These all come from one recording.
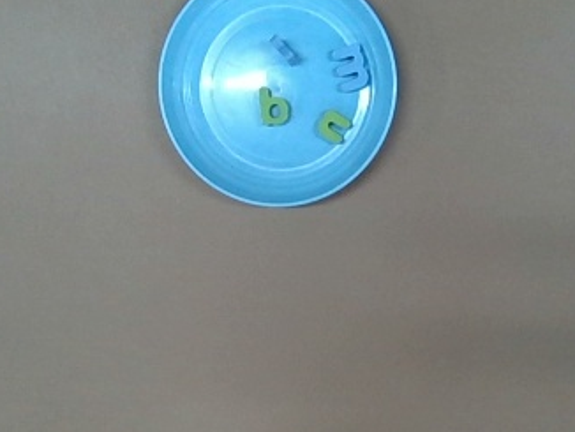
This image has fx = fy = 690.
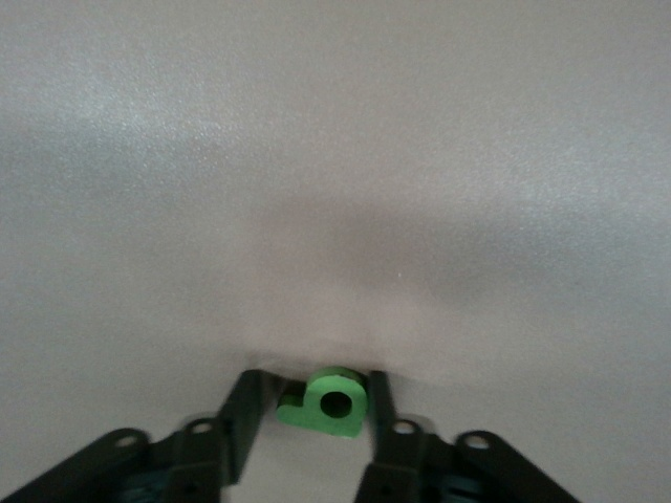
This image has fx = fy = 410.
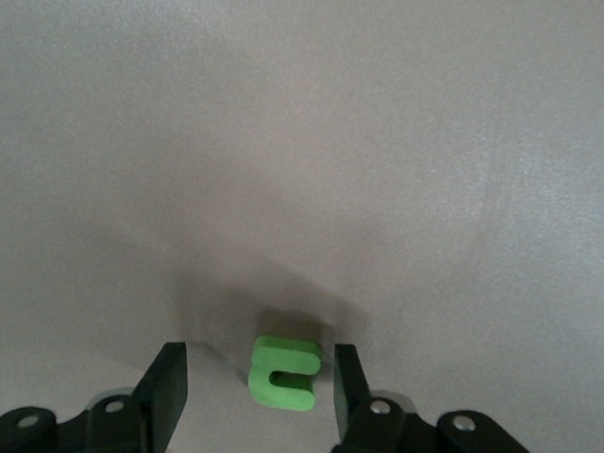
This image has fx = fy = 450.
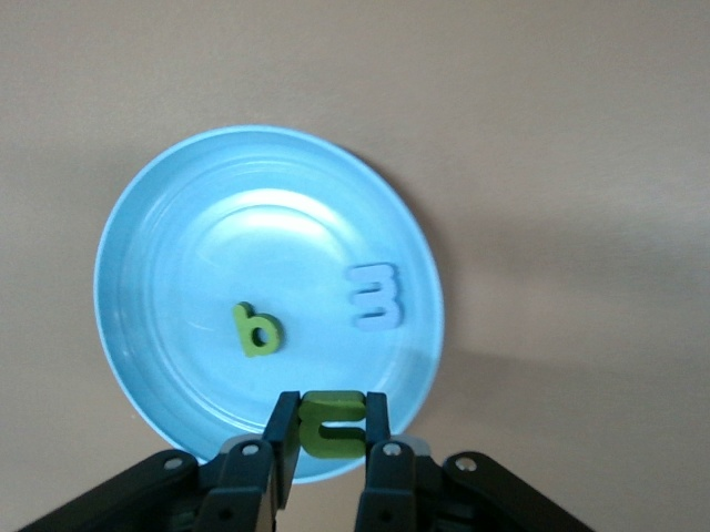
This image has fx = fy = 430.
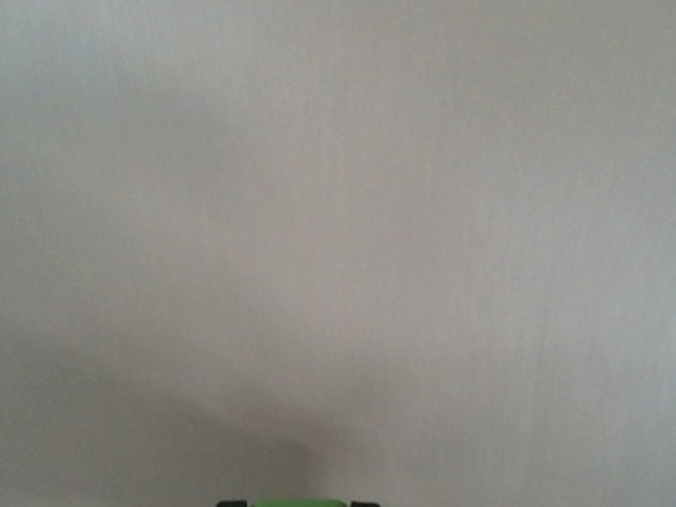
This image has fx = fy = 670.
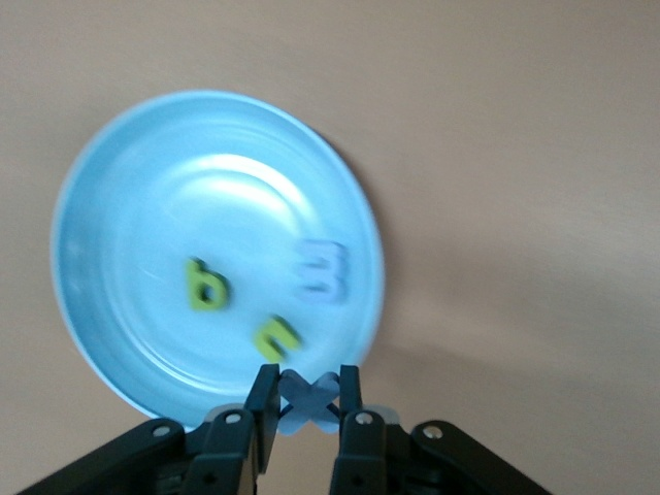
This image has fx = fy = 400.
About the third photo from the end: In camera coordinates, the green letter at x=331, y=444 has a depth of 6 inches.
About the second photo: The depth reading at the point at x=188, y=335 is 6 inches.
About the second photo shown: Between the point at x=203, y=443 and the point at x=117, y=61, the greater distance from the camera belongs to the point at x=117, y=61.
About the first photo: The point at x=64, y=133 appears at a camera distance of 24 inches.
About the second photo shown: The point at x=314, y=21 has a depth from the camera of 5 inches.
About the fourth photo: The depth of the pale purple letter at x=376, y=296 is 9 inches.
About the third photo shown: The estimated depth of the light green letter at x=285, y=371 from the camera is 6 inches.
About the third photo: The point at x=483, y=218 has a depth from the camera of 6 inches.
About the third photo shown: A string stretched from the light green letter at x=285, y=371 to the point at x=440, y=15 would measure 5 inches.
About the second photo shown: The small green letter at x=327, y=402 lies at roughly 6 inches from the camera.
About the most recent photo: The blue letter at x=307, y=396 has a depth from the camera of 6 inches.
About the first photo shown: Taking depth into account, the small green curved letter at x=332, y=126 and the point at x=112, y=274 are 10 inches apart.
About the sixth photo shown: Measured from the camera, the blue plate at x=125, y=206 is 10 inches away.
